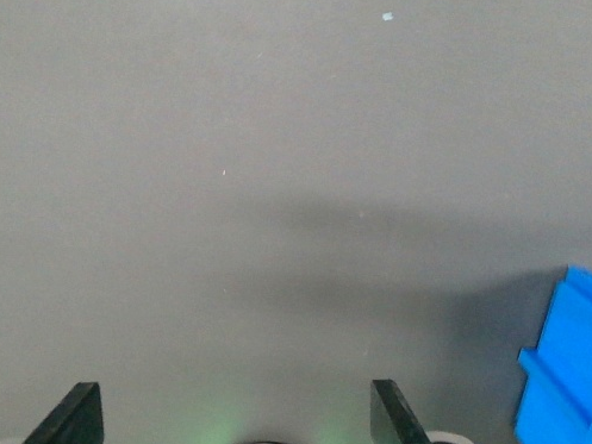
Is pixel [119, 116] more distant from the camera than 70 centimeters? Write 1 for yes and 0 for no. 0
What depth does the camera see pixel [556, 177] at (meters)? It's about 0.51 meters away.
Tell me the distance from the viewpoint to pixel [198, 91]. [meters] The camera is 0.47 meters from pixel [198, 91].
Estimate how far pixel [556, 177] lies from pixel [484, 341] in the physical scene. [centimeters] The distance is about 21 centimeters.
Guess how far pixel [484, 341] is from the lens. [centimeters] Approximately 57 centimeters.
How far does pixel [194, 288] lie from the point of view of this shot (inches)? Maybe 21 inches.
